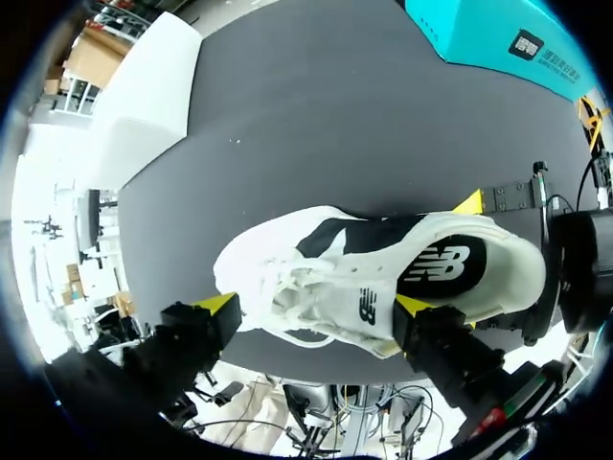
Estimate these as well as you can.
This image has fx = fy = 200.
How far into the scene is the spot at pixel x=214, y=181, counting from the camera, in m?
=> 0.249
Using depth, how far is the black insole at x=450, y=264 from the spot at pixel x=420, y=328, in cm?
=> 10.2
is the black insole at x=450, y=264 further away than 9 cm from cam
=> yes
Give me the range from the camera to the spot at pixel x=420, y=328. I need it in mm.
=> 67
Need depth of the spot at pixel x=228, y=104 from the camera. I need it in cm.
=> 24.0
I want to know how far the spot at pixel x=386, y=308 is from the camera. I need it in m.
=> 0.101
